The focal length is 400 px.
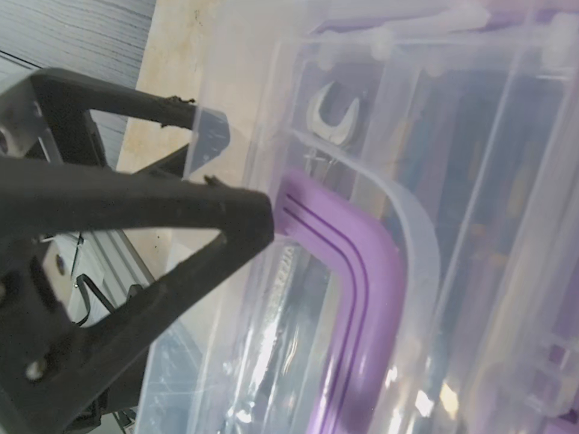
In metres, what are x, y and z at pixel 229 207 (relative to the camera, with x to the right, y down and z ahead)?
(-0.015, -0.002, 0.105)

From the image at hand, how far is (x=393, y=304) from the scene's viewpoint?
0.103 metres

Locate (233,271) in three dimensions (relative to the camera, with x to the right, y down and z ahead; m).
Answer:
(-0.015, 0.014, 0.112)

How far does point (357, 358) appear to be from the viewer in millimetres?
107

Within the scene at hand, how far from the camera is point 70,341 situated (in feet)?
0.330

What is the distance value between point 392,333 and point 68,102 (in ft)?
0.488

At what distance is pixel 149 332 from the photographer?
4.16 inches

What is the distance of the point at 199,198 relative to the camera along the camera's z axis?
0.100 meters

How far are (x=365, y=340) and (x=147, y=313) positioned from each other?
0.184ft

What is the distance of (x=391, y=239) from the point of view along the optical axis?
0.353 ft

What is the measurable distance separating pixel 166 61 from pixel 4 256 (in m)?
0.398

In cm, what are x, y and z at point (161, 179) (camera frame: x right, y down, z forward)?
(-3.1, -0.9, 9.9)

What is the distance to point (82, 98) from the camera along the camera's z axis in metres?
0.167

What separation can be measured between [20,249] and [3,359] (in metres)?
0.022

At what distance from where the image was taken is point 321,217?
0.115 m

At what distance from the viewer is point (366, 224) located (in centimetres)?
10.7
